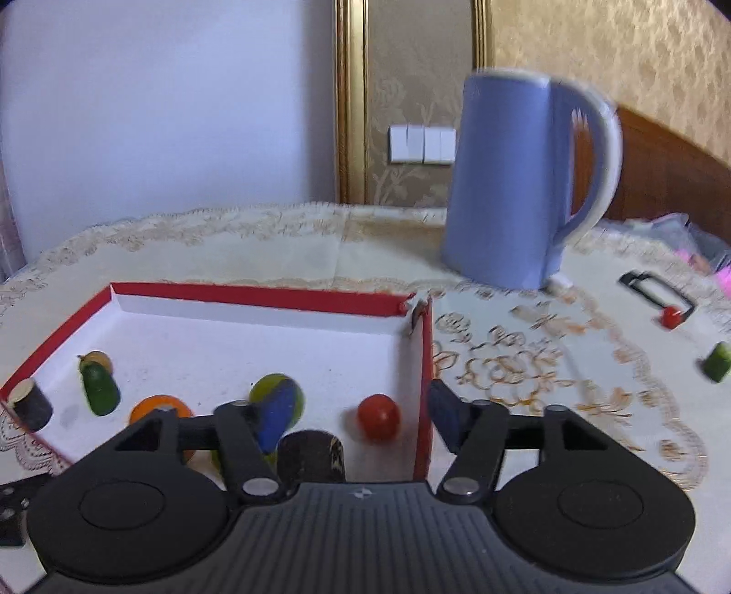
The range from the camera to the blue kettle is 0.309 metres.
The red tomato at (379,415) is roughly 0.024 metres across.
